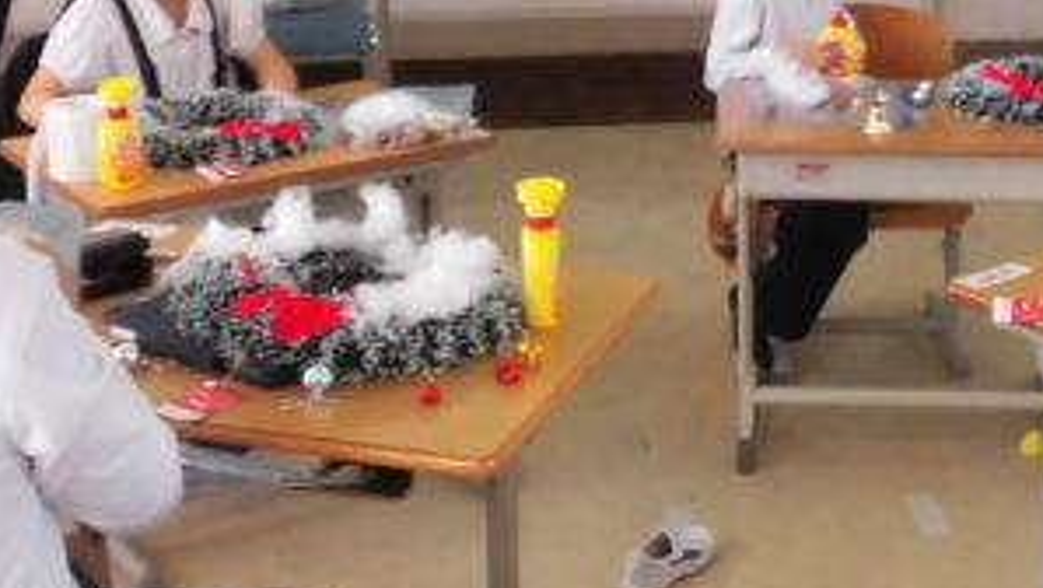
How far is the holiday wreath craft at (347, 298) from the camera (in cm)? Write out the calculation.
Edges: (123, 326), (522, 303)
Actual size ≈ 39.2 cm
Apparent size = √((522 − 123)² + (326 − 303)²) = 400 px
Focal length ≈ 1990 px
Depth = focal length × actual size / apparent size = 1990 × 39.2 / 400 = 195.0 cm
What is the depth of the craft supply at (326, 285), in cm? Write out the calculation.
Edges: (126, 326), (516, 276)
Actual size ≈ 38.6 cm
Apparent size = √((516 − 126)² + (326 − 276)²) = 393 px
Depth = focal length × actual size / apparent size = 1990 × 38.6 / 393 = 195.5 cm
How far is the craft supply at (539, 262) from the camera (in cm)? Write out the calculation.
Edges: (539, 174), (539, 332)
Actual size ≈ 16.3 cm
Apparent size = 332 − 174 = 158 px
Depth = focal length × actual size / apparent size = 1990 × 16.3 / 158 = 205.3 cm
